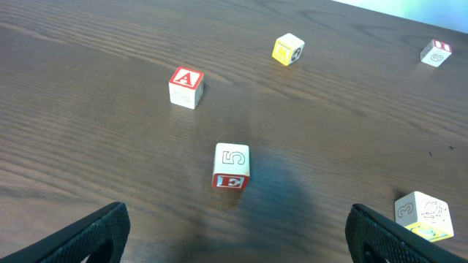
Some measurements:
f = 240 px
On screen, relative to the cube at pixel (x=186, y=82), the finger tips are lower.
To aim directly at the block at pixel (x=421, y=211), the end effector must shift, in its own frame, down.
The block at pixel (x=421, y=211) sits 0.20 m from the gripper's fingertips.
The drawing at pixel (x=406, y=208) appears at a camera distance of 0.22 m.
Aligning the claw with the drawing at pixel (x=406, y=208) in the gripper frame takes 0.16 m right and 0.09 m down.
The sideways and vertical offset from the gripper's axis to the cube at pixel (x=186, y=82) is 0.05 m left and 0.01 m up.
